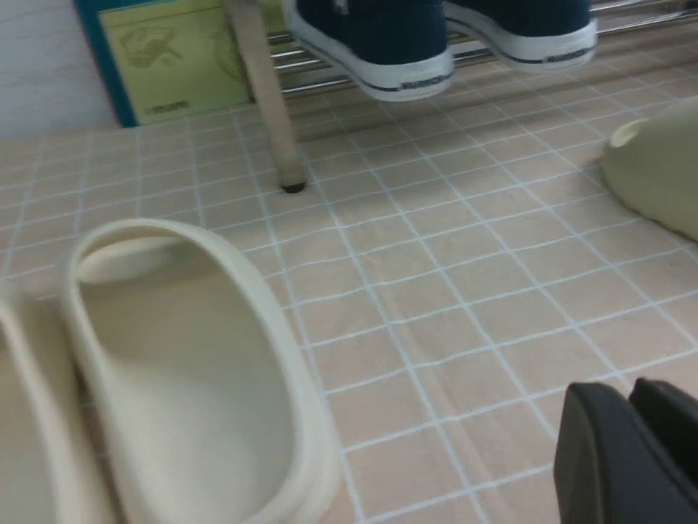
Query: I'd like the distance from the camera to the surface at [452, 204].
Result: 482 mm
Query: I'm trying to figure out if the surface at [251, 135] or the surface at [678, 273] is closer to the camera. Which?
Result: the surface at [678, 273]
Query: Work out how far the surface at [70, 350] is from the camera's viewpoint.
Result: 359 mm
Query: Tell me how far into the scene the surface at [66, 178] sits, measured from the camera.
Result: 608 mm
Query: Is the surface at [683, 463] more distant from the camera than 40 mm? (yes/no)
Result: yes
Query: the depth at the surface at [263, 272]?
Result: 438 mm
